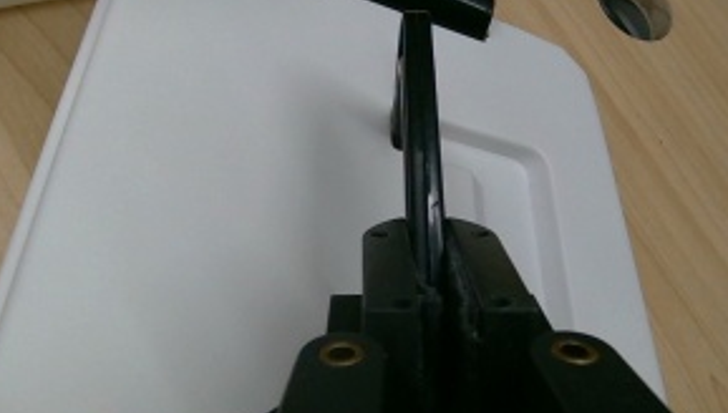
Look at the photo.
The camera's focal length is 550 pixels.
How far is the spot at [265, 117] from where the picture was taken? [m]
0.186 meters
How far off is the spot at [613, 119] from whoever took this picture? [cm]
26.8 centimeters
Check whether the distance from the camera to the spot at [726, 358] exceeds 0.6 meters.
No
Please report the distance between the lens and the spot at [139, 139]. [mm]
166 millimeters
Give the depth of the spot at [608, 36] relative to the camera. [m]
0.287 meters
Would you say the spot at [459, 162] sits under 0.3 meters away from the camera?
Yes
